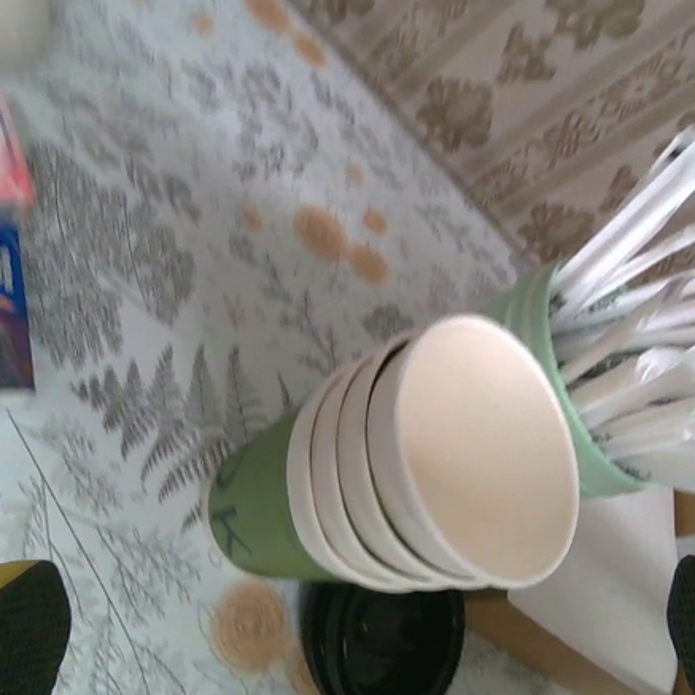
Q: What vertical correction in the tool frame aligns the tool tip with the black lid? Answer in a sentence.
A: Nudge it 7.6 inches down.
Q: how far till the fingertips are even with the crammed pale green holder located at (520, 307)
Tell me briefly.
A: Close to 6.8 inches.
Q: By how much should the gripper move forward to bring its tips level with the black lid? Tell me briefly.
A: 5.7 inches forward.
Q: Does the end effector have to travel left to line up with the black lid?
A: no
Q: How far should you strafe to line up with the crammed pale green holder located at (520, 307)? Tell me briefly.
A: Roughly 2.6 inches right.
